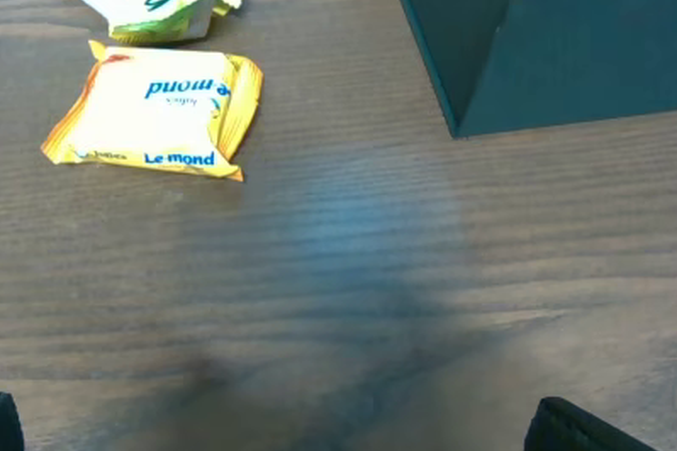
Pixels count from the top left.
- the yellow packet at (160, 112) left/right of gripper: Left
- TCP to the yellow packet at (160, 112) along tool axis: 0.14 m
